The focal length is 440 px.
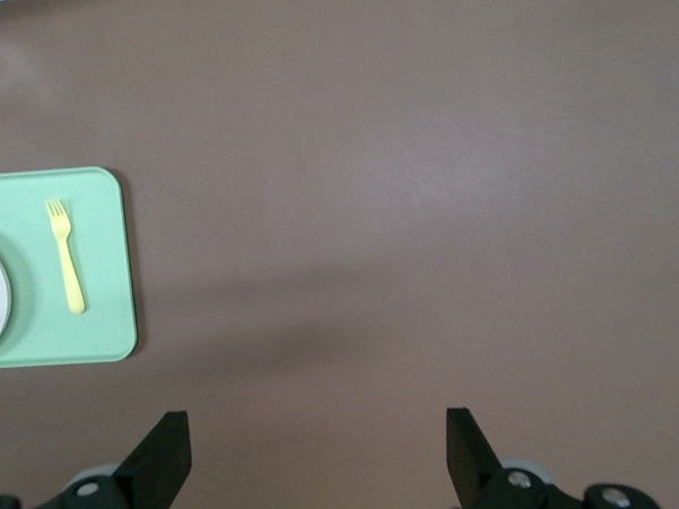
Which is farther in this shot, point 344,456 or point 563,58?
point 344,456

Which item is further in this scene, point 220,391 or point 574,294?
point 220,391

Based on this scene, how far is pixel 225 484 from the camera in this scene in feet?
2.050

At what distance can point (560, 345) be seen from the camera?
575 millimetres

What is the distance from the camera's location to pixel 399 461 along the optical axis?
0.604 meters

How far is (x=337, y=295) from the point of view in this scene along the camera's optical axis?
23.20 inches

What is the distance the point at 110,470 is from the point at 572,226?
73.1 centimetres

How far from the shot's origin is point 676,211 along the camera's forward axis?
1.804 feet

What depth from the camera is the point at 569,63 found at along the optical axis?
0.543 m

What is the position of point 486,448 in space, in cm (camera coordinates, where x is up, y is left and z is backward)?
(-5.3, -4.0, -11.9)

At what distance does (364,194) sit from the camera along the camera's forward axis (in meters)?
0.575

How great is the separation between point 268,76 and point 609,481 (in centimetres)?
71.5

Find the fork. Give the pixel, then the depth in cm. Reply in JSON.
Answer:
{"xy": [64, 261], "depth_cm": 60.7}

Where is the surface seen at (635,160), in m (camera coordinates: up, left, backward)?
(0.120, -0.378, -0.548)

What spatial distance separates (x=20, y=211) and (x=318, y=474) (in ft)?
1.811

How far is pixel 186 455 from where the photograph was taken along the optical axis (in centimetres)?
14.5

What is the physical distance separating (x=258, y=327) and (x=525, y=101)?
0.461 metres
